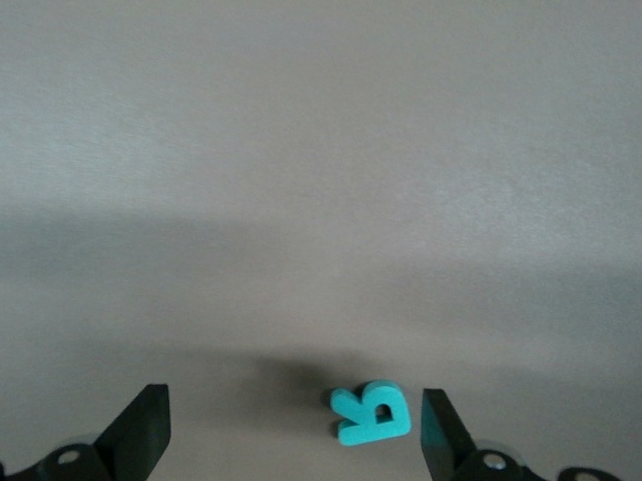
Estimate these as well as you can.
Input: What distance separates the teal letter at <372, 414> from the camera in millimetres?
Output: about 196 mm
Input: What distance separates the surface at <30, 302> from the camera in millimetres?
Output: about 205 mm
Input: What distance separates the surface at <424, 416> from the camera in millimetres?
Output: about 145 mm
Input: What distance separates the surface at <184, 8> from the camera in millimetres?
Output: about 196 mm
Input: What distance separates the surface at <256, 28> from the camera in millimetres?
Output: about 196 mm
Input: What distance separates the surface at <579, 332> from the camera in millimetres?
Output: about 200 mm
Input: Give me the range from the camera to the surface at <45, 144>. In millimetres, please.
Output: about 201 mm
